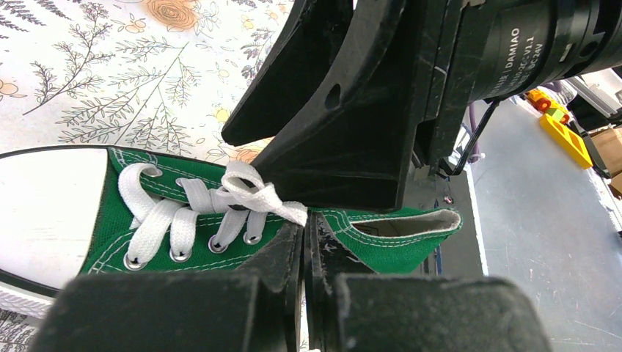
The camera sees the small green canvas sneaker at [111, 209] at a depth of 139 mm.
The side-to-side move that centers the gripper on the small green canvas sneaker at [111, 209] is 87 mm left.
